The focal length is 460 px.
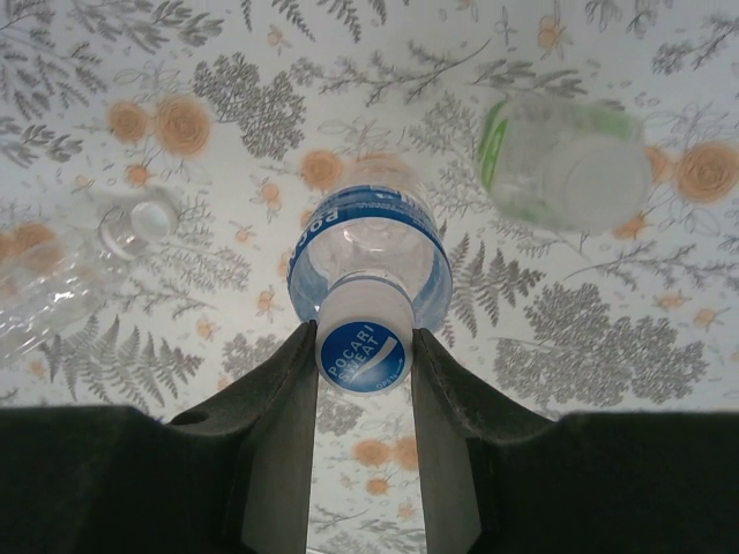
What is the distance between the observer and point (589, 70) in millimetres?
282

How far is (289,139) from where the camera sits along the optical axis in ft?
1.048

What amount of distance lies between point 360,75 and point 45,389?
408mm

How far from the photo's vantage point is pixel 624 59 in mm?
278

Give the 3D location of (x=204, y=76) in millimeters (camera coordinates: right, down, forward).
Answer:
(-115, -137, 312)

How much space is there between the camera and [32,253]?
1.239 feet

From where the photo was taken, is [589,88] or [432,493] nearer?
[432,493]

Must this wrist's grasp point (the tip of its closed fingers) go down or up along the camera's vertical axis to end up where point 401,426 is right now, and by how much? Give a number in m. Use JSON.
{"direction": "down", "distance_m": 0.111}

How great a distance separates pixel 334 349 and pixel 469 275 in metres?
0.224

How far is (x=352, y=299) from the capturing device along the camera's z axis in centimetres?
13.2

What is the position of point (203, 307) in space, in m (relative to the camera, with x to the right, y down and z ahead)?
(-0.139, 0.027, 0.375)

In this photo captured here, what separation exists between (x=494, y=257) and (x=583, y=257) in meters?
0.062

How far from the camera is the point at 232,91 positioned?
31.3 cm

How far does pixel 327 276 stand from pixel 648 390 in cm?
31.4

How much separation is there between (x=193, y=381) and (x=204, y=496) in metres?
0.379

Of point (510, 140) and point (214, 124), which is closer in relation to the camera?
point (510, 140)

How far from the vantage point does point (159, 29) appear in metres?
0.305

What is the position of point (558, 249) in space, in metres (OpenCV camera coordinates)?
(0.133, -0.018, 0.323)

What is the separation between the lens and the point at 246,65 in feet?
1.004

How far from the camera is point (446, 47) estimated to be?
28.8 cm

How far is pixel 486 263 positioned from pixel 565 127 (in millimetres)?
168

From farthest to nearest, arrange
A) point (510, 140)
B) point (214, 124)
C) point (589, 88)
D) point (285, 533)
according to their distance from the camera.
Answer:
point (214, 124)
point (589, 88)
point (510, 140)
point (285, 533)

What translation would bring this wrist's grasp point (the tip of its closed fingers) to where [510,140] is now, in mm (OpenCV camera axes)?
(64, -80, 54)

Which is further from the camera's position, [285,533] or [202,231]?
[202,231]

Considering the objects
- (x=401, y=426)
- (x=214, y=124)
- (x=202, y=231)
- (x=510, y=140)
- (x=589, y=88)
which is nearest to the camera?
(x=510, y=140)

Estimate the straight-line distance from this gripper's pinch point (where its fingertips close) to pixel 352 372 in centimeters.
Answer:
1.9

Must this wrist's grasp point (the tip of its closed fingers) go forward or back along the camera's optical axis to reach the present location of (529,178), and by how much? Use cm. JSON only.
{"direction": "forward", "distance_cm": 4.3}
